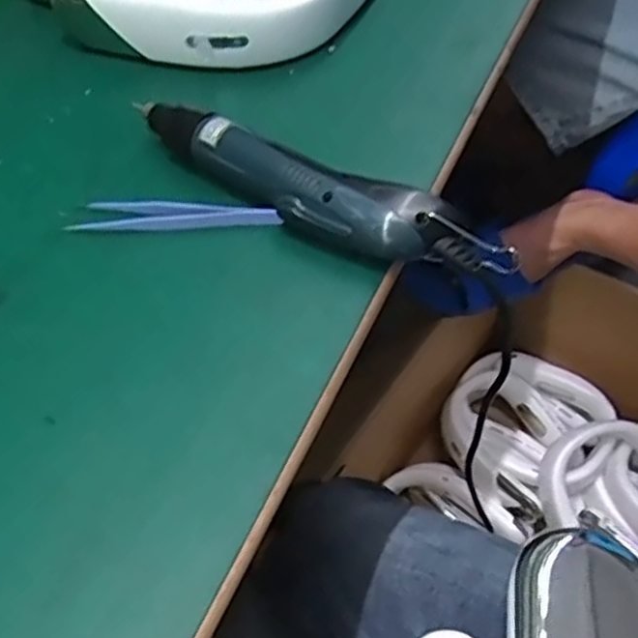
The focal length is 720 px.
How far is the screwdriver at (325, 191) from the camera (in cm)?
41.2
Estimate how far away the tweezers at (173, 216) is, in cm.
42.6
